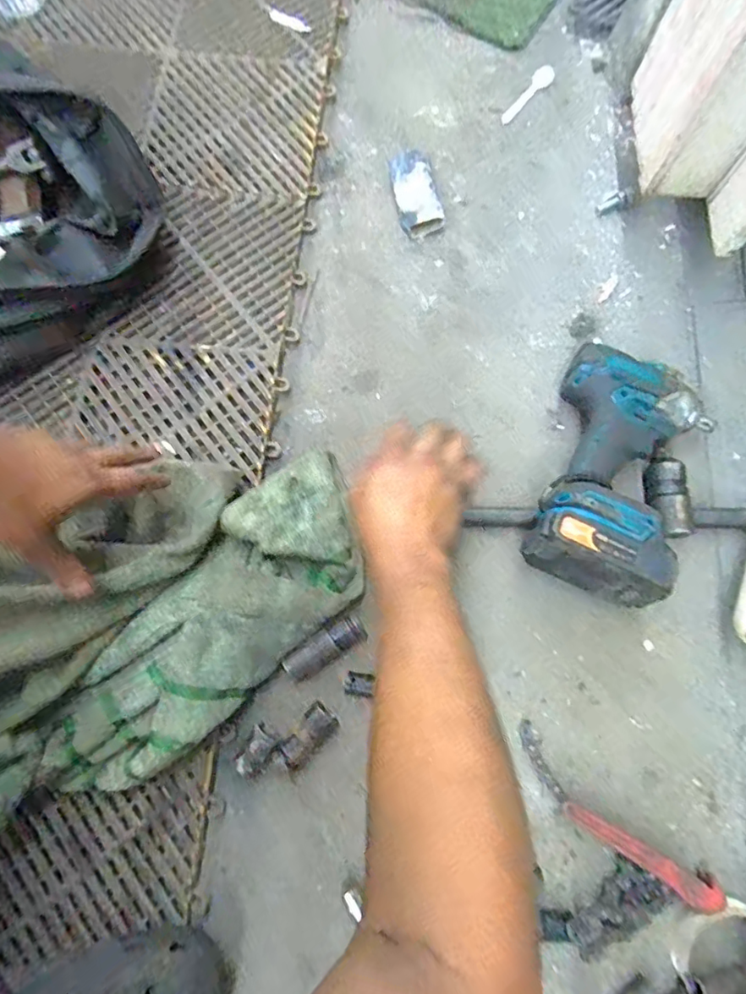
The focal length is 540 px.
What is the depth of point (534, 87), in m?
0.684
